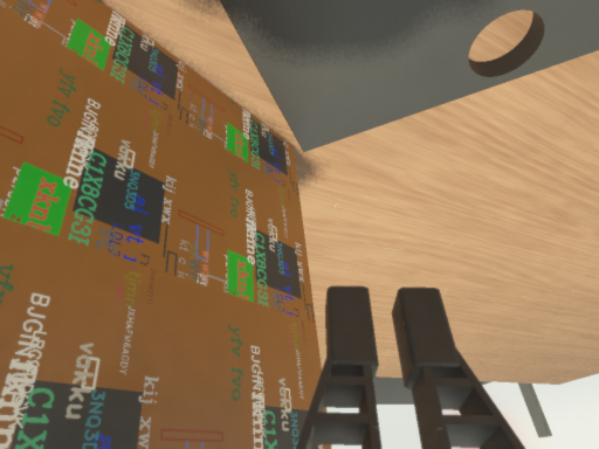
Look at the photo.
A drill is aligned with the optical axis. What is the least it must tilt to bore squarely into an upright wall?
34 degrees
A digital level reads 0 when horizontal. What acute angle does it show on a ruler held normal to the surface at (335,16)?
90 degrees
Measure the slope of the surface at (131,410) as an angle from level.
90 degrees
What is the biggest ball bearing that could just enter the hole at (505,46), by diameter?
34 millimeters
